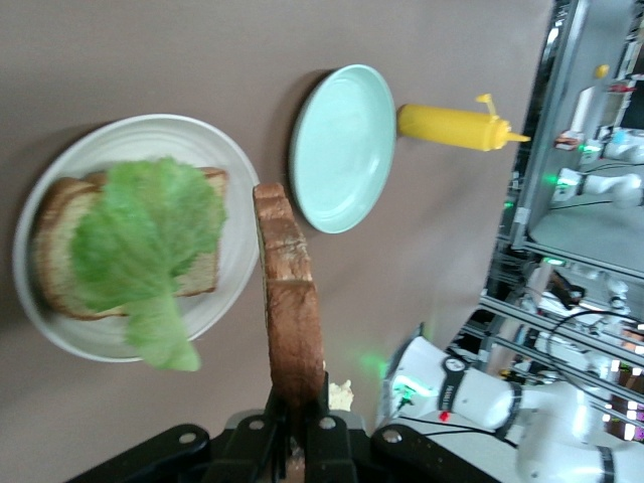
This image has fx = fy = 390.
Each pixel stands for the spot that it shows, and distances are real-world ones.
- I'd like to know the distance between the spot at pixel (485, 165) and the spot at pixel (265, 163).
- roughly 0.852 m
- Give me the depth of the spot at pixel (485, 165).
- roughly 1.075 m
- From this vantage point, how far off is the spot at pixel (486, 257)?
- roughly 1.453 m
